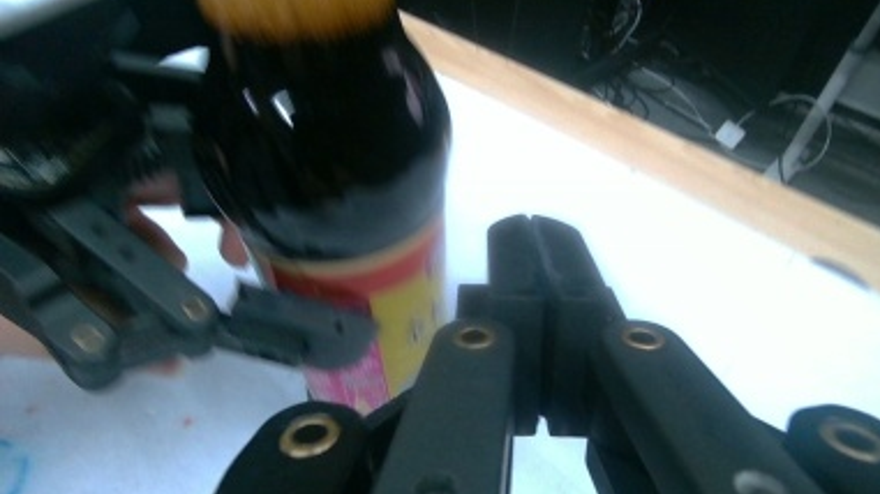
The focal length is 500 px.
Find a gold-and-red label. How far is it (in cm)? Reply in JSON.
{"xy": [386, 285], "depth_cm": 13.8}
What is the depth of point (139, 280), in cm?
12.0
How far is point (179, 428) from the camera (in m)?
0.229
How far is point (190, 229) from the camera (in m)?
0.313
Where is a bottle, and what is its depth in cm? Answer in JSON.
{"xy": [324, 153], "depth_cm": 11.0}
